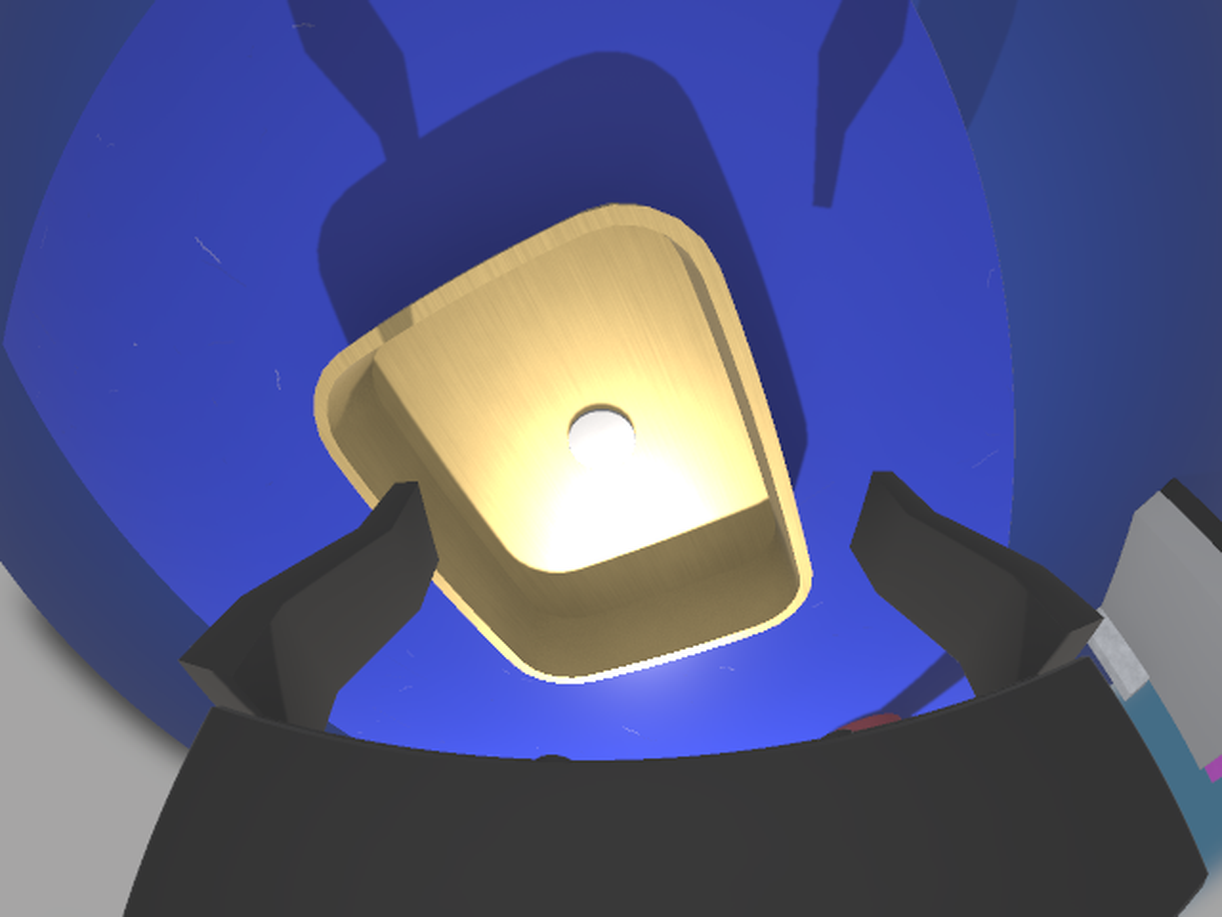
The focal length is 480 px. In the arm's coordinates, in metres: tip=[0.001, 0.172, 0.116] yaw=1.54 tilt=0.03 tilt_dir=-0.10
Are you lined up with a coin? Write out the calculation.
Coin: at (602, 438)
Where the gripper would land: (636, 405)
Gap right in the picture ≈ -0.012 m
Gap up in the picture ≈ -0.011 m
Picture right, in the arm's axes = (cos(yaw), sin(yaw)) = (cos(1.54), sin(1.54)) = (0.031, 1.000)
Picture up, in the arm's axes = (-sin(yaw), cos(yaw)) = (-1.000, 0.031)
Move = gap right · picture right + gap up · picture up = -0.012 · (0.031, 1.000) + (-0.011) · (-1.000, 0.031) = (0.011, -0.012) m
New position = tip + move = (0.001, 0.172) + (0.011, -0.012) = (0.012, 0.160) m
Length of the move = √(0.011² + (-0.012)²) = 0.016 m
Lined up (within 0.02 m)? 0.016 < 0.02, so yes
